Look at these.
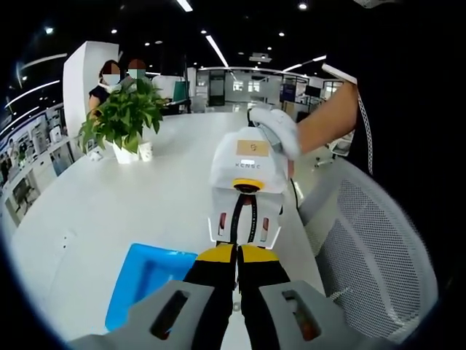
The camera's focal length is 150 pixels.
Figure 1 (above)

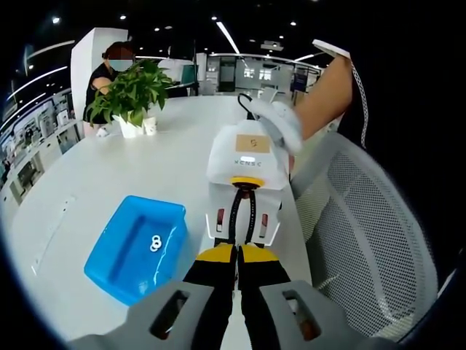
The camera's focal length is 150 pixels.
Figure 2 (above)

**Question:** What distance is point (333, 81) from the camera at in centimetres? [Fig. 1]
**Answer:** 417.7

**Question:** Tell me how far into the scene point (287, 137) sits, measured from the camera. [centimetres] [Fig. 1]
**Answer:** 12.4

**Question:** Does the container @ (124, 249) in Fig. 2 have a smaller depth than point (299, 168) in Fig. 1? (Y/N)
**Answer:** Y

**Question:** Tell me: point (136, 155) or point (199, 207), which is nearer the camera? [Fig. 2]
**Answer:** point (199, 207)

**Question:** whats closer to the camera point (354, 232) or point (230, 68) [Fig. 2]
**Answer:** point (354, 232)

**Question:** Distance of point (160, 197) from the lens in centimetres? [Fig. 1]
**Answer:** 37.6

